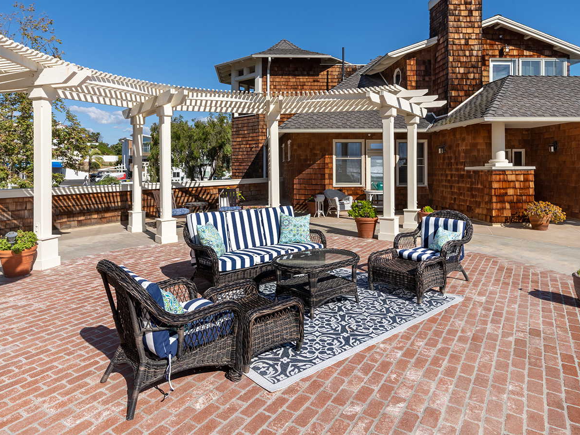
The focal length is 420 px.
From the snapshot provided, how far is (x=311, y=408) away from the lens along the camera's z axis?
2768mm

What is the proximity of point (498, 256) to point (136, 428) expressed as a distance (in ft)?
22.3

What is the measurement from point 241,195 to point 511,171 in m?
8.58

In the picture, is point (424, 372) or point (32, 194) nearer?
point (424, 372)

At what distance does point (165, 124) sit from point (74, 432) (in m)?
7.35

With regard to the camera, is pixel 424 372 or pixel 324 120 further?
pixel 324 120

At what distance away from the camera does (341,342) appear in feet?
12.5

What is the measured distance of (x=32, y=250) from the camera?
20.4 feet

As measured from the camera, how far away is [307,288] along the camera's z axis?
4612mm

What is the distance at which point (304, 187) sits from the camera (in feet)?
46.4

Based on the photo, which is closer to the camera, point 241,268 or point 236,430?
point 236,430

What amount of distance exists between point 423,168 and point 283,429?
43.1 feet

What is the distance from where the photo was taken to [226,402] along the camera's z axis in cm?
282

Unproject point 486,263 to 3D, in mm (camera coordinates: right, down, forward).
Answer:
(3204, 746, 6982)

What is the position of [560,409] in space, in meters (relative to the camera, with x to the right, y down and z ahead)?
(1.76, 1.25, 2.80)

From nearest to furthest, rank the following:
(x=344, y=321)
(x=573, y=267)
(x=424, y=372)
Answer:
(x=424, y=372) → (x=344, y=321) → (x=573, y=267)

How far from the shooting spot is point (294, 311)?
11.8 feet

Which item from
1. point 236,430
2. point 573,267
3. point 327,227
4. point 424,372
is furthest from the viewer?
point 327,227

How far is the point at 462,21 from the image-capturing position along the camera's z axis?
1346 centimetres

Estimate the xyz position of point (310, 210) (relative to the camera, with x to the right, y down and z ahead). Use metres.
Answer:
(0.65, -0.25, 13.83)

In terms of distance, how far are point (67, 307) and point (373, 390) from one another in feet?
11.9

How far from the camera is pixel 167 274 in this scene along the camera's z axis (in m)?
6.21

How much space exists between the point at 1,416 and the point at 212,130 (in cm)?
2143
